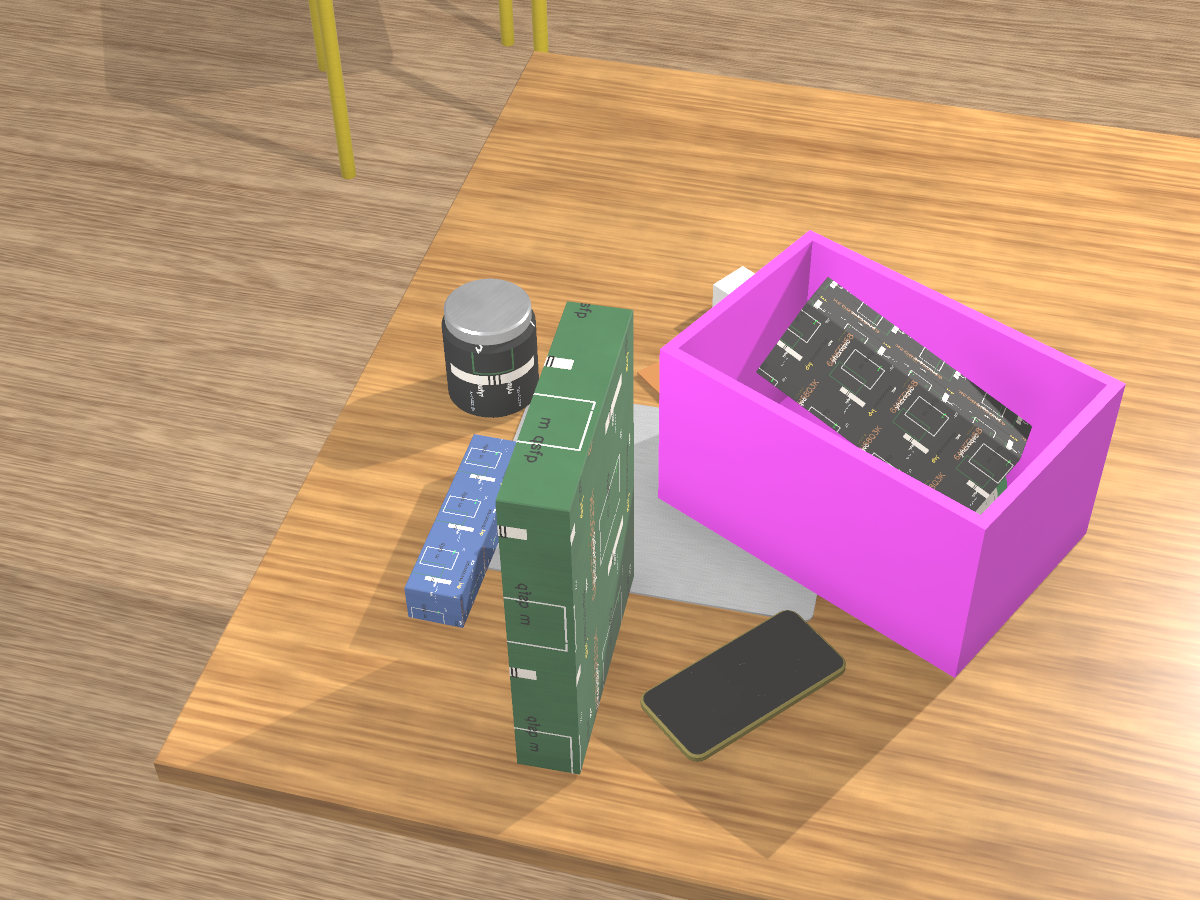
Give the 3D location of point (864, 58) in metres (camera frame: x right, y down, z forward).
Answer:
(0.539, -0.798, 3.588)

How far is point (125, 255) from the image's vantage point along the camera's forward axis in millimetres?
3167

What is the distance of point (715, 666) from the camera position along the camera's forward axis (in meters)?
1.370

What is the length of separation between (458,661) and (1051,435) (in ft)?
1.676

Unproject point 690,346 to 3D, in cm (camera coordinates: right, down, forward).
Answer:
(7.2, -8.3, 140.7)

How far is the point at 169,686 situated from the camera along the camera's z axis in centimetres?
247.3

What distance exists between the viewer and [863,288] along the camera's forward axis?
4.848ft

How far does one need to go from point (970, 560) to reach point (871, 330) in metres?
0.209

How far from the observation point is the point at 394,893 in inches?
87.93

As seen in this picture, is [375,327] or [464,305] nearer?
[464,305]

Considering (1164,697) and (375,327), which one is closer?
(1164,697)

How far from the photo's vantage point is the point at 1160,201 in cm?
180.1

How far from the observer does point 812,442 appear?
1.327m

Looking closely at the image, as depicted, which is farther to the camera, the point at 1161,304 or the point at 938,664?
the point at 1161,304

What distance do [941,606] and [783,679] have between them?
0.439 ft

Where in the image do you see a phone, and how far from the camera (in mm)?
(742, 685), 1357 mm

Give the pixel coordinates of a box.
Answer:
[569,534]

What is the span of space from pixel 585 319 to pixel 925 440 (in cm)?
30.2

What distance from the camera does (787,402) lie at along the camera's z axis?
5.214 feet
